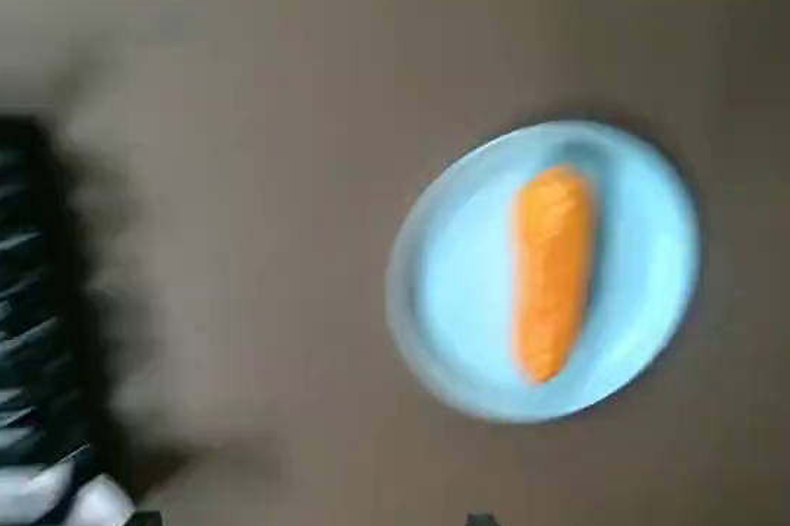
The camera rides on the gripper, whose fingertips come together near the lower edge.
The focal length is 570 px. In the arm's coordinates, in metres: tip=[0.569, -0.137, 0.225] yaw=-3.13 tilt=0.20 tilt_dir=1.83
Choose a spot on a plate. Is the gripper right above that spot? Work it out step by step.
Plate: at (450, 274)
Where the gripper would land: (319, 308)
Error right in the image ≈ 0.082 m
Error up in the image ≈ 0.021 m
Image right, in the arm's axes = (cos(yaw), sin(yaw)) = (cos(-3.13), sin(-3.13)) = (-1.000, -0.012)
Image up, in the arm's axes = (-sin(yaw), cos(yaw)) = (0.012, -1.000)
Move = error right × image right + error up × image up = 0.082 × (-1.000, -0.012) + 0.021 × (0.012, -1.000) = (-0.082, -0.022) m
Target = tip + move = (0.569, -0.137) + (-0.082, -0.022) = (0.487, -0.159) m
Length of the move = √((-0.082)² + (-0.022)²) = 0.085 m
Lined up (within 0.02 m)? 0.085 ≥ 0.02, so no
